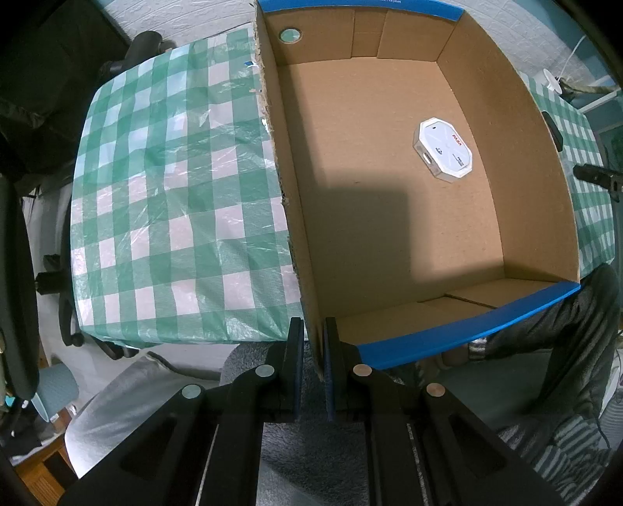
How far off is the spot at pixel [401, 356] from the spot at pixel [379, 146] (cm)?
19.6cm.
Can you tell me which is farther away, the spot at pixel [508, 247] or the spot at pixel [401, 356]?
The spot at pixel [508, 247].
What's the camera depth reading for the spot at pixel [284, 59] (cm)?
20.5cm.
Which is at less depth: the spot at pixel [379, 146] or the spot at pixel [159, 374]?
The spot at pixel [379, 146].
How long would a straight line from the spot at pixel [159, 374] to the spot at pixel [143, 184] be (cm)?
55.3cm.
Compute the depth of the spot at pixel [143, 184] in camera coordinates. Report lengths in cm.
22.3cm.
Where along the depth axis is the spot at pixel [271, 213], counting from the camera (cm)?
22.5cm.
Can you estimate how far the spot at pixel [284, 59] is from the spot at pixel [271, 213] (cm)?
19.2cm.
